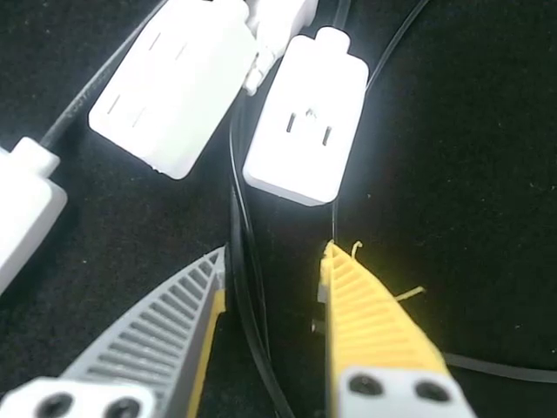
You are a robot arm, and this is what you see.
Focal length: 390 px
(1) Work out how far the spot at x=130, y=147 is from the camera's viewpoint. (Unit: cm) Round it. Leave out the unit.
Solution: 12
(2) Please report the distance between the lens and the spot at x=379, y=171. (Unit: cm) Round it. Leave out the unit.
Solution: 15
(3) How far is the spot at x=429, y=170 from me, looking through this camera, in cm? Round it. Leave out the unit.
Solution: 15
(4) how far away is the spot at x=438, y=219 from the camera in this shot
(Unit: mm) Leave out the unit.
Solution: 153
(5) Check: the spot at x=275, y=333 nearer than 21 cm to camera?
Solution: yes
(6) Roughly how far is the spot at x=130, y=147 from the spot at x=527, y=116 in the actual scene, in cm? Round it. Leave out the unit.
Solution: 15
